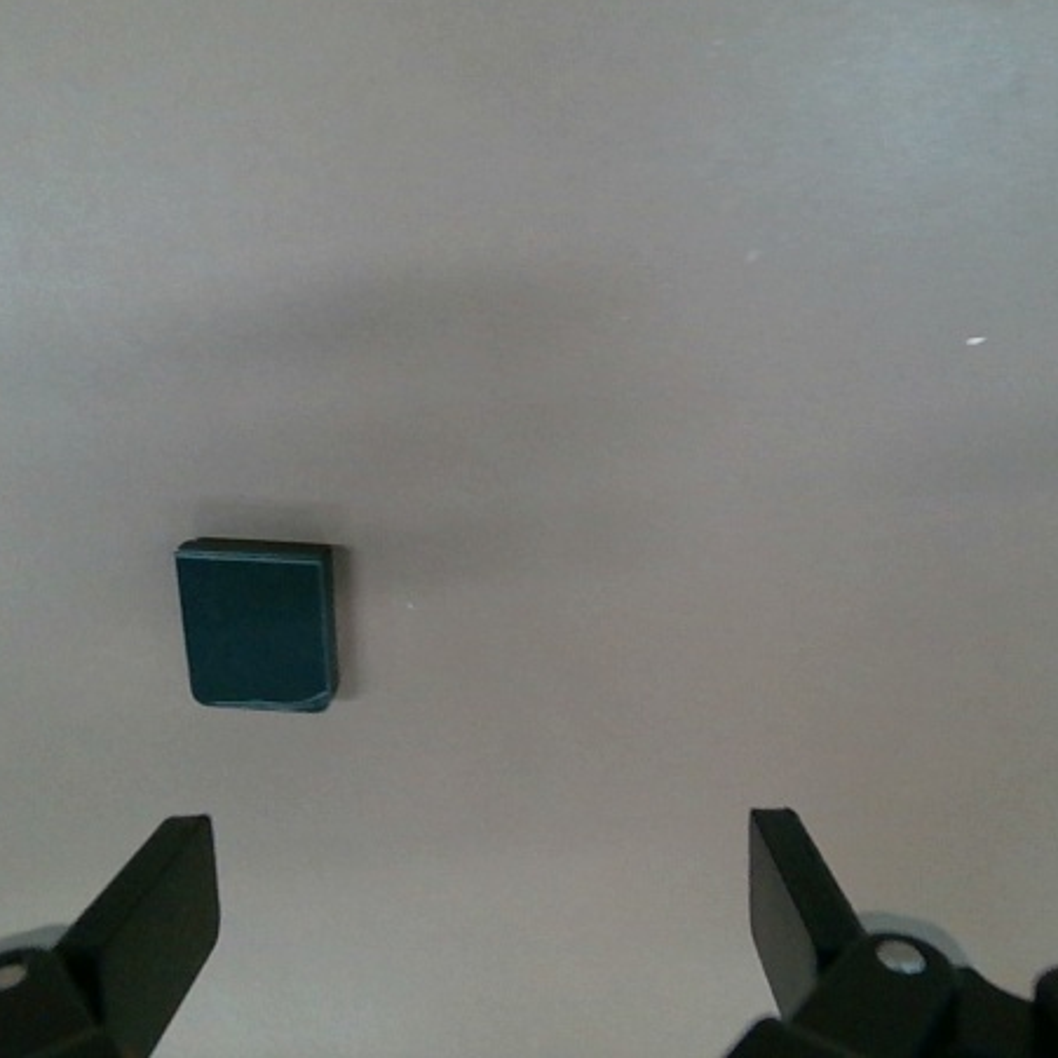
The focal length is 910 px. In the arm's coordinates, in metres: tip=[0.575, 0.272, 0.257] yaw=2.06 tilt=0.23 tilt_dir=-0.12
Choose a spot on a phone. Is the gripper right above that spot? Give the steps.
Phone: at (261, 622)
Spot straight below the gripper: (587, 460)
Gap right in the picture ~ -0.154 m
Gap up in the picture ~ -0.079 m
Picture right, in the arm's axes = (cos(yaw), sin(yaw)) = (cos(2.06), sin(2.06)) = (-0.470, 0.883)
Picture up, in the arm's axes = (-sin(yaw), cos(yaw)) = (-0.883, -0.470)
Move = gap right * picture right + gap up * picture up = -0.154 * (-0.470, 0.883) + (-0.079) * (-0.883, -0.470) = (0.142, -0.099) m
New position = tip + move = (0.575, 0.272) + (0.142, -0.099) = (0.717, 0.173) m
Length of the move = sqrt(0.142**2 + (-0.099)**2) = 0.173 m
Lined up (within 0.02 m)? 0.173 >= 0.02, so no
